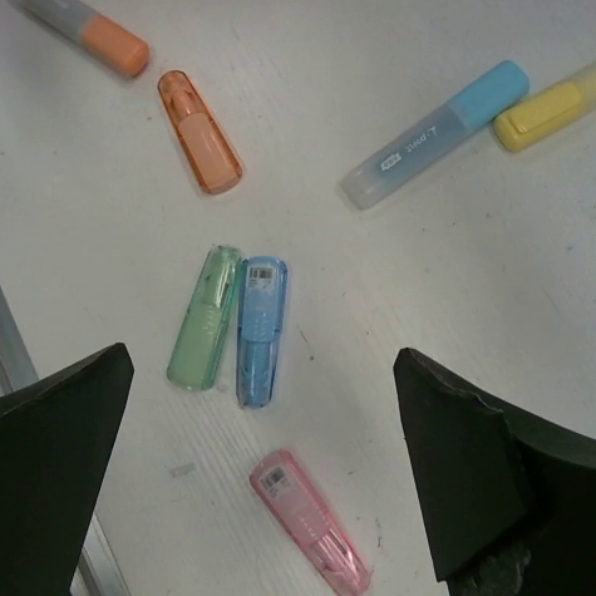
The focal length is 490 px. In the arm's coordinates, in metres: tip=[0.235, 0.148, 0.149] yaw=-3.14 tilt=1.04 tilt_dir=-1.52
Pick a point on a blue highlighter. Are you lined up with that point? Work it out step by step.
Blue highlighter: pixel (261, 296)
Where the gripper would land if lowered straight down: (291, 366)
Error right in the picture ≈ -0.016 m
Error up in the picture ≈ 0.039 m
Picture right, in the arm's axes = (cos(yaw), sin(yaw)) = (cos(-3.14), sin(-3.14)) = (-1.000, -0.002)
Picture up, in the arm's axes = (-sin(yaw), cos(yaw)) = (0.002, -1.000)
Move = error right · picture right + error up · picture up = -0.016 · (-1.000, -0.002) + 0.039 · (0.002, -1.000) = (0.016, -0.039) m
Target = tip + move = (0.235, 0.148) + (0.016, -0.039) = (0.251, 0.109) m
Length of the move = √(0.016² + (-0.039)²) = 0.042 m
Lined up (within 0.02 m)? 0.042 ≥ 0.02, so no
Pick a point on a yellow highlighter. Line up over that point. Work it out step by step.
Yellow highlighter: pixel (546, 113)
Where the gripper would land if lowered straight down: (291, 366)
Error right in the picture ≈ 0.143 m
Error up in the picture ≈ 0.141 m
Picture right, in the arm's axes = (cos(yaw), sin(yaw)) = (cos(-3.14), sin(-3.14)) = (-1.000, -0.002)
Picture up, in the arm's axes = (-sin(yaw), cos(yaw)) = (0.002, -1.000)
Move = error right · picture right + error up · picture up = 0.143 · (-1.000, -0.002) + 0.141 · (0.002, -1.000) = (-0.143, -0.141) m
Target = tip + move = (0.235, 0.148) + (-0.143, -0.141) = (0.092, 0.007) m
Length of the move = √((-0.143)² + (-0.141)²) = 0.201 m
Lined up before the move (within 0.02 m)? 0.201 ≥ 0.02, so no
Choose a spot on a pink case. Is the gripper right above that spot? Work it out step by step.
Pink case: pixel (277, 478)
Where the gripper would land if lowered straight down: (291, 366)
Error right in the picture ≈ -0.006 m
Error up in the picture ≈ -0.060 m
Picture right, in the arm's axes = (cos(yaw), sin(yaw)) = (cos(-3.14), sin(-3.14)) = (-1.000, -0.002)
Picture up, in the arm's axes = (-sin(yaw), cos(yaw)) = (0.002, -1.000)
Move = error right · picture right + error up · picture up = -0.006 · (-1.000, -0.002) + (-0.060) · (0.002, -1.000) = (0.006, 0.060) m
Target = tip + move = (0.235, 0.148) + (0.006, 0.060) = (0.241, 0.208) m
Length of the move = √(0.006² + 0.060²) = 0.060 m
Lined up (within 0.02 m)? 0.060 ≥ 0.02, so no
